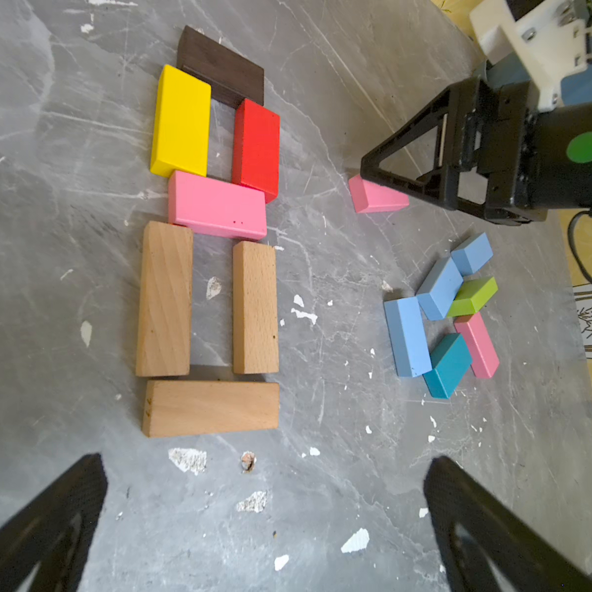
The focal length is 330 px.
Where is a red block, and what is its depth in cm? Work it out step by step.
Location: (257, 147)
Edges: (255, 189), (259, 104)
Span in pixels = sqrt((259 - 255)^2 + (189 - 104)^2) = 85 px
Actual span: about 5.9 cm
Distance from the camera = focal length * actual span / span in pixels = 330 * 5.9 / 85 = 22.9 cm
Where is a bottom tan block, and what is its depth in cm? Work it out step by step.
Location: (211, 407)
Edges: (144, 408), (278, 410)
Span in pixels = sqrt((278 - 144)^2 + (410 - 408)^2) = 134 px
Actual span: about 7.5 cm
Distance from the camera = focal length * actual span / span in pixels = 330 * 7.5 / 134 = 18.5 cm
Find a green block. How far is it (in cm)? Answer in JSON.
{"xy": [473, 296], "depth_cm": 31.1}
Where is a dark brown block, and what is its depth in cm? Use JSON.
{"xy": [222, 67], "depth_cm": 21.8}
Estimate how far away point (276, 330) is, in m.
0.203
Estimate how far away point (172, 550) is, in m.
0.164
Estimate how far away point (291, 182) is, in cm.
25.2
